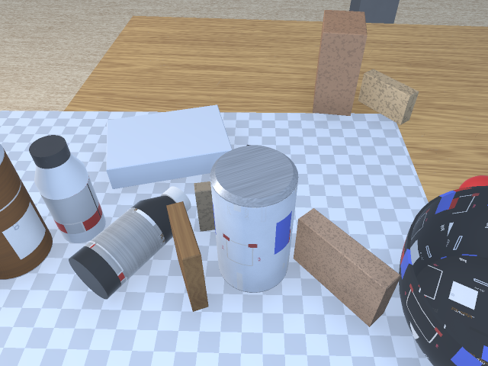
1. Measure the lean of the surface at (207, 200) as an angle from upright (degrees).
0
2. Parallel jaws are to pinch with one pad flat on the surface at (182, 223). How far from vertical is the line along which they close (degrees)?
0
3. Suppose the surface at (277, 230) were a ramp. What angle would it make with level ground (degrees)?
90
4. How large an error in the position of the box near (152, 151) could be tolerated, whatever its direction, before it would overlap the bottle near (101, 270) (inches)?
1.7
